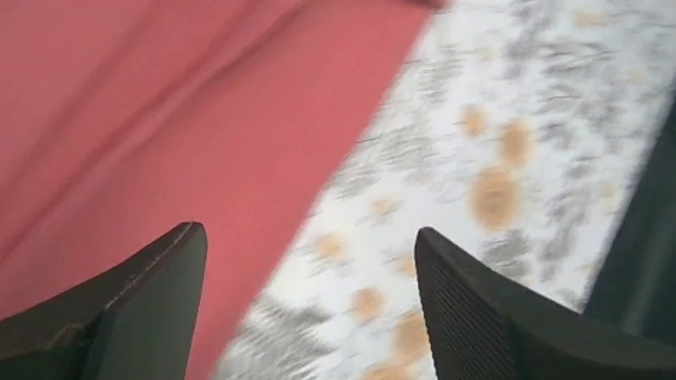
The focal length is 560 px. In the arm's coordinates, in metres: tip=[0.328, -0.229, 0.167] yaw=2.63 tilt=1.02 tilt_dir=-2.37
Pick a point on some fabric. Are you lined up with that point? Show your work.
Fabric: at (143, 30)
Going straight down, the gripper lands at: (186, 226)
Error right in the image ≈ -0.024 m
Error up in the image ≈ 0.099 m
Image right, in the arm's axes = (cos(yaw), sin(yaw)) = (cos(2.63), sin(2.63)) = (-0.872, 0.490)
Image up, in the arm's axes = (-sin(yaw), cos(yaw)) = (-0.490, -0.872)
Move = error right × image right + error up × image up = -0.024 × (-0.872, 0.490) + 0.099 × (-0.490, -0.872) = (-0.028, -0.098) m
Goal = tip + move = (0.328, -0.229) + (-0.028, -0.098) = (0.300, -0.327) m
Length of the move = √((-0.028)² + (-0.098)²) = 0.102 m
Lined up (within 0.02 m)? 0.102 ≥ 0.02, so no
